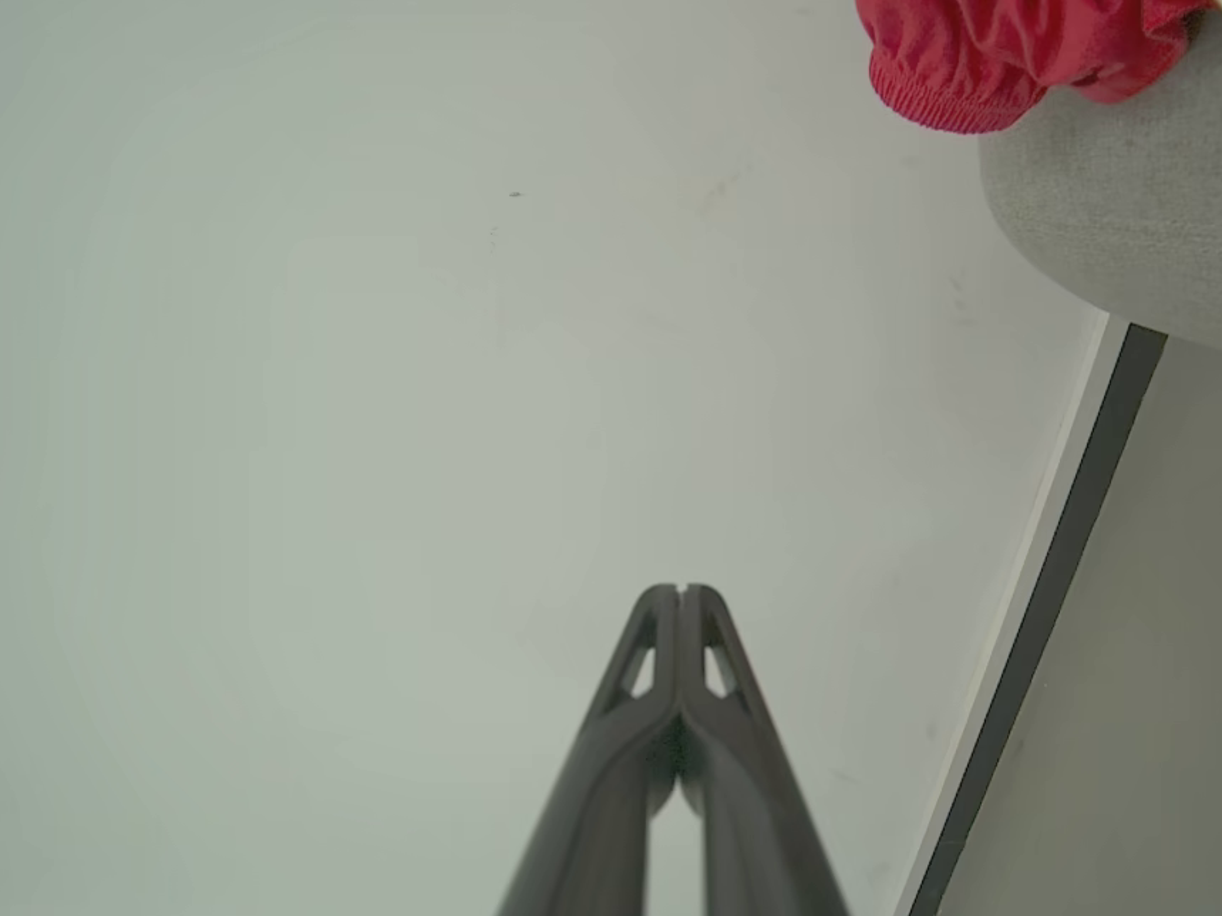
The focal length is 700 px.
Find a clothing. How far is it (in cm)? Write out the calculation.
Position in the image: (972, 53)
Endpoints: (871, 64), (1174, 64)
Size in the image = 1174 - 871 = 303 px
Real size ≈ 9.4 cm
Depth = focal length · real size / size in the image = 700 · 9.4 / 303 = 21.7 cm
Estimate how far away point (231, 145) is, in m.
0.517
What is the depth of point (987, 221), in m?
0.583
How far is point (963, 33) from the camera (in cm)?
21.7
